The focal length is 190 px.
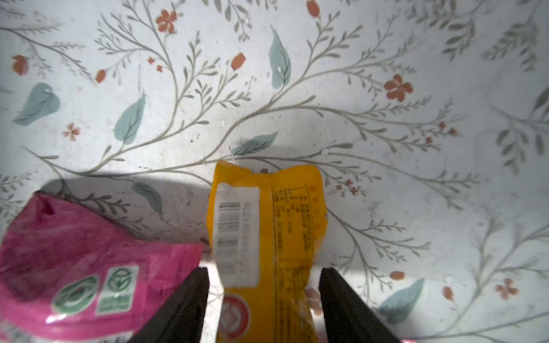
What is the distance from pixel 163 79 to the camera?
117mm

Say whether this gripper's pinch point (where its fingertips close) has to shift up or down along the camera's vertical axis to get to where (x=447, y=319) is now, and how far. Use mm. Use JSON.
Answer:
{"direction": "down", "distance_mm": 37}

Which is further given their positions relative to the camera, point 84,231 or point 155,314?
point 84,231

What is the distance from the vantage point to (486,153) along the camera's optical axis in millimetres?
111

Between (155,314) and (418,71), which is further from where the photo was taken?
(418,71)

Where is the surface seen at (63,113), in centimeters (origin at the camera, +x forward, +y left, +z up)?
(12.2, 12.9, 3.2)

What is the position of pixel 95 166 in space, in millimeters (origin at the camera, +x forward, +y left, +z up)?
(123, 109, 1)

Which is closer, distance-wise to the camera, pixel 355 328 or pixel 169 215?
pixel 355 328

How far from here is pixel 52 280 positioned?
0.288 feet

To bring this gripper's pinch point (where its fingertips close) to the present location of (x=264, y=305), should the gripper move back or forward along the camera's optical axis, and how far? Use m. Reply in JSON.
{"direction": "back", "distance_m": 0.020}

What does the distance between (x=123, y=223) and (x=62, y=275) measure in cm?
3.8

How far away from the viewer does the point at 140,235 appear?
125 millimetres

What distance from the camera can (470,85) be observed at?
0.11 m

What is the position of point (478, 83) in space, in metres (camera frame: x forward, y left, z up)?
(0.109, -0.121, 0.045)

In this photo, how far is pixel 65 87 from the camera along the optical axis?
12.0 cm

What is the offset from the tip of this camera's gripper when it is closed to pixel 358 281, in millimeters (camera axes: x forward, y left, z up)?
(25, -57, -16)

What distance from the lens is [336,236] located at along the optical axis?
0.390 ft

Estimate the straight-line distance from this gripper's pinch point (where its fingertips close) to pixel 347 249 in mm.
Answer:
56

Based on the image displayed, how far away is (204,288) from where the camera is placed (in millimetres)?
92

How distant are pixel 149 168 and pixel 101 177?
33 mm

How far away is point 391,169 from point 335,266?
2.56 inches

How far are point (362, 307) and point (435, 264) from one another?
8.7cm

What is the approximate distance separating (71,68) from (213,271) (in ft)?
0.49

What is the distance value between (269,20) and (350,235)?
130mm

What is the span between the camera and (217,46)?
0.376ft
